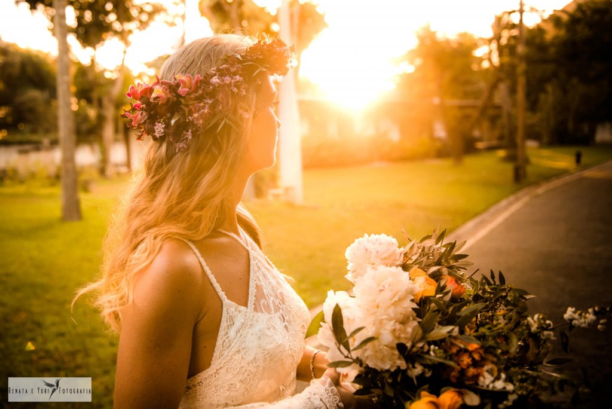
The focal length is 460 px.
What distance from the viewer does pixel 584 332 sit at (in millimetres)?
5781

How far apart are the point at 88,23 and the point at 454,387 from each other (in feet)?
105

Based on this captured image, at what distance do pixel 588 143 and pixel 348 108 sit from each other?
3109cm

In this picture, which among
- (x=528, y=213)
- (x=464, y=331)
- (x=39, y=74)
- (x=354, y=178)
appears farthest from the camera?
(x=39, y=74)

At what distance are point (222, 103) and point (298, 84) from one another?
48747 millimetres

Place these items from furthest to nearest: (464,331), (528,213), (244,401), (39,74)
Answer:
(39,74)
(528,213)
(244,401)
(464,331)

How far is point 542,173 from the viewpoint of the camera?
26141 millimetres

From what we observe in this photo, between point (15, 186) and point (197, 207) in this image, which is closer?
point (197, 207)

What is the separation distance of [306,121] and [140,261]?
40457mm

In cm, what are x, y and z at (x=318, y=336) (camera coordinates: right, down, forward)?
(5, 47, 166)

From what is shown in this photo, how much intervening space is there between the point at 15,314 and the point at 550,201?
16.3 metres

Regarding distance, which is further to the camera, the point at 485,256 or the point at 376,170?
the point at 376,170

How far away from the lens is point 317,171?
32156 millimetres

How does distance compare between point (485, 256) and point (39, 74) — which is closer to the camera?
point (485, 256)

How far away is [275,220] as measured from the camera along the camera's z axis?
12.7m

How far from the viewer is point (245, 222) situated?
263cm

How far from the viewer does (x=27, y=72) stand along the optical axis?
42.0 metres

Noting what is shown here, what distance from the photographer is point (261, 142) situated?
2070mm

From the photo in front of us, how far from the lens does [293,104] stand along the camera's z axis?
14867 millimetres

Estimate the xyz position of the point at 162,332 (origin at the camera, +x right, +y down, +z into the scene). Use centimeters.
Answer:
(-48, 43, 156)

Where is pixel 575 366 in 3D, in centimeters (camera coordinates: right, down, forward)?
(280, 168, 482)

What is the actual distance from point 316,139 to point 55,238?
27.1 meters

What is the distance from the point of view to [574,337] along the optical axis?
5.64 meters
